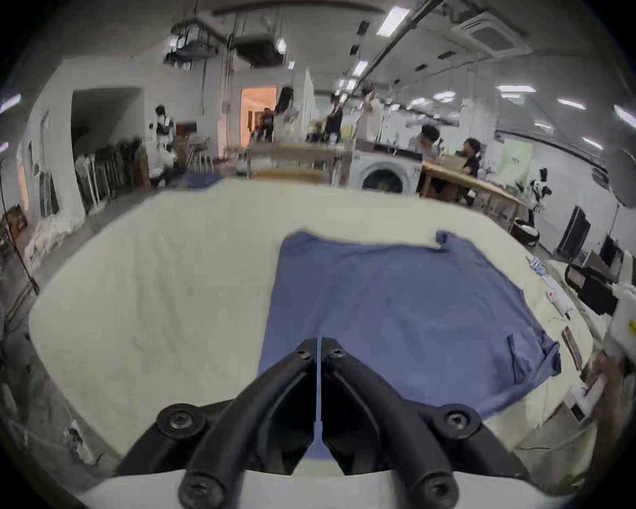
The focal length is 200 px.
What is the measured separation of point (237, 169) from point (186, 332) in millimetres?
3637

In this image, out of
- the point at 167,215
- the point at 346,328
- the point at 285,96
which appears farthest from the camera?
the point at 285,96

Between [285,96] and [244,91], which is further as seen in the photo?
[244,91]

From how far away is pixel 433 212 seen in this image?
2.761 feet

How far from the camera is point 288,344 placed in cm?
25.2

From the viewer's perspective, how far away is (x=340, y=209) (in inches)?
27.47

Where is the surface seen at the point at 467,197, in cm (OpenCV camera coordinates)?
(328.8, -124.8, 338.9)

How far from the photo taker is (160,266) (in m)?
0.331

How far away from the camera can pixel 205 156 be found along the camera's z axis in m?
3.418

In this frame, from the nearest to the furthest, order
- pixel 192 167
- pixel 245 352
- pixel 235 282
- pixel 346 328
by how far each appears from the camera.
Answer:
pixel 245 352, pixel 346 328, pixel 235 282, pixel 192 167

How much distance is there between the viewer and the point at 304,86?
177.68 inches

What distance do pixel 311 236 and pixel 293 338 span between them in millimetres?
255

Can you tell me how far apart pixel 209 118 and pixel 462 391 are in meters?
6.605

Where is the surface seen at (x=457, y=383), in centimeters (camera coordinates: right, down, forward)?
(21.2, 19.5, 20.3)

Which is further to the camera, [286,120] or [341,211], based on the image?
[286,120]

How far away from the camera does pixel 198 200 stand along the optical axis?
65.6 cm

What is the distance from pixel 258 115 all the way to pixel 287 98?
3.813 m

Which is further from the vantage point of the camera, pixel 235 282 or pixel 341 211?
pixel 341 211

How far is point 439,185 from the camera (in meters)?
1.909

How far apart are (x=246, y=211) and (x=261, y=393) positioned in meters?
0.609

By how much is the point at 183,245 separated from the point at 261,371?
362 mm

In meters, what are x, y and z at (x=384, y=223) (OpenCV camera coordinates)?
(0.226, -0.106, 0.638)

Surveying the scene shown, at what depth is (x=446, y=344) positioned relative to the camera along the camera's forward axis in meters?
0.262
